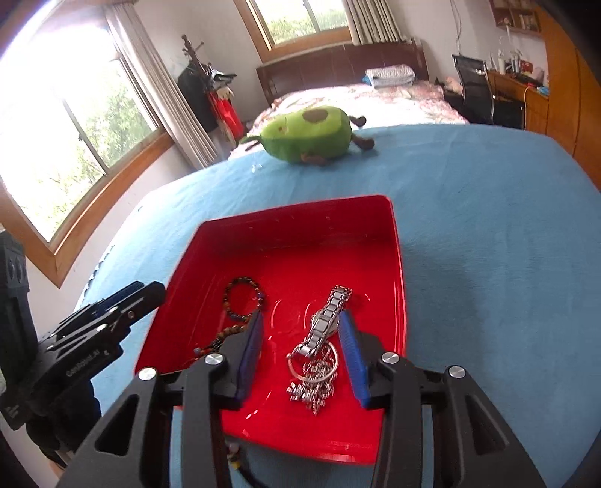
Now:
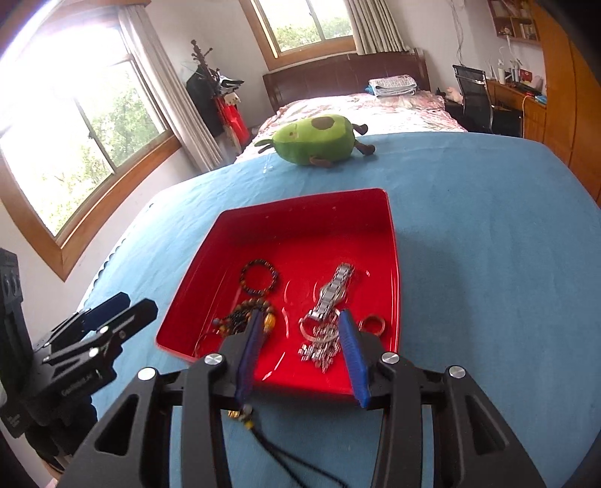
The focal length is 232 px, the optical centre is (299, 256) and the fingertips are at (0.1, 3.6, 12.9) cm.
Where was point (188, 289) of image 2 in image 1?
[168, 309]
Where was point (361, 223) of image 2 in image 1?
[360, 233]
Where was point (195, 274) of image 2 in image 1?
[176, 291]
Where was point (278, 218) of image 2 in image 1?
[263, 228]
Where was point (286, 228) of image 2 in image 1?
[273, 239]
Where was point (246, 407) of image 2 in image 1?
[232, 445]
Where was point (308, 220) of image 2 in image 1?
[298, 231]
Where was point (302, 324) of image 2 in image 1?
[290, 360]
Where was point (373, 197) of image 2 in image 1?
[374, 204]
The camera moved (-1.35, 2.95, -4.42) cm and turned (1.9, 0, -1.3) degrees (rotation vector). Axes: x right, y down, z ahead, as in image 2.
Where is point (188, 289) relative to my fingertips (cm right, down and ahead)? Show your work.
In image 1: (168, 309)
Lens distortion: too large to triangulate
Depth by eye ≈ 27.6 cm
Right of the camera ≈ -14.6 cm
Down from the camera ≈ 4.3 cm
From the fingertips = (right, down, depth) − fingertips = (-14.6, 4.3, 27.6) − (0.1, 3.6, 12.9) = (-14.7, 0.7, 14.7) cm
Between the fingers? no
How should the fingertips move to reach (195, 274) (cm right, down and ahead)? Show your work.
In image 1: (176, 291)
Lens distortion: too large to triangulate
Depth by eye ≈ 29.2 cm
Right of the camera ≈ -14.2 cm
Down from the camera ≈ 2.5 cm
From the fingertips = (right, down, depth) − fingertips = (-14.2, 2.5, 29.2) − (0.1, 3.6, 12.9) = (-14.3, -1.1, 16.3) cm
Between the fingers? no
